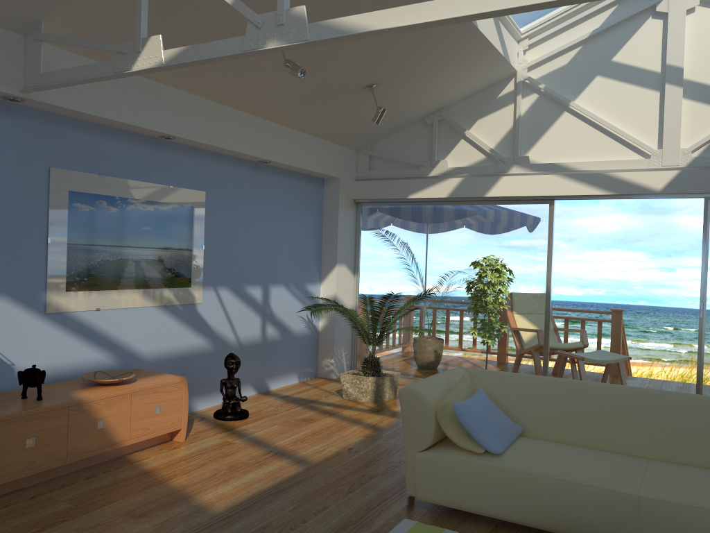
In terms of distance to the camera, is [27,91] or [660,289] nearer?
[27,91]

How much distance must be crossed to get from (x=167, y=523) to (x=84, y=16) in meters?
2.82

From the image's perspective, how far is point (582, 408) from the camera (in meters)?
3.49

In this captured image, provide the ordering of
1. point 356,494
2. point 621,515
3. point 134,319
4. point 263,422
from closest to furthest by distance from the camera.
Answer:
point 621,515, point 356,494, point 134,319, point 263,422

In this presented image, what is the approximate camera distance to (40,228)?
3.90 metres

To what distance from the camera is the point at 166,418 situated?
417 centimetres

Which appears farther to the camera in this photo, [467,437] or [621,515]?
[467,437]

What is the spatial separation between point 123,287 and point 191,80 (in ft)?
5.25

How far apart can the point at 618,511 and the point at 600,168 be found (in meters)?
3.75

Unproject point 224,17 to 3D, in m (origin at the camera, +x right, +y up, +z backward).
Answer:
(-0.83, 1.59, -3.92)

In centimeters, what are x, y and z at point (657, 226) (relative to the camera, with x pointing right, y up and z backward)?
(563, 74, -1145)

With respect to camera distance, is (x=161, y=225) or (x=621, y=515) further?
(x=161, y=225)

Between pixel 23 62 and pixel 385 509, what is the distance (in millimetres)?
3249

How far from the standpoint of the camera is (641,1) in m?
5.62

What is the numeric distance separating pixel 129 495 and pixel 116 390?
2.38 ft

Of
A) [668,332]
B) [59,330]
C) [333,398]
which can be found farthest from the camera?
[668,332]

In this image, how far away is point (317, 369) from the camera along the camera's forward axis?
22.4 ft

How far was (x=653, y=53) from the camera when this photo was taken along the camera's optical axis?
557cm

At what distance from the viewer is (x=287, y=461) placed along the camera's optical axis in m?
4.00

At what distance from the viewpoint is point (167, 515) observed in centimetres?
311

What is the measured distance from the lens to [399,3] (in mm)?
4355

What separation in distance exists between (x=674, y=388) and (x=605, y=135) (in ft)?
10.1

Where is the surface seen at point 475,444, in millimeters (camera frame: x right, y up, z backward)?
(626, -921, -3184)
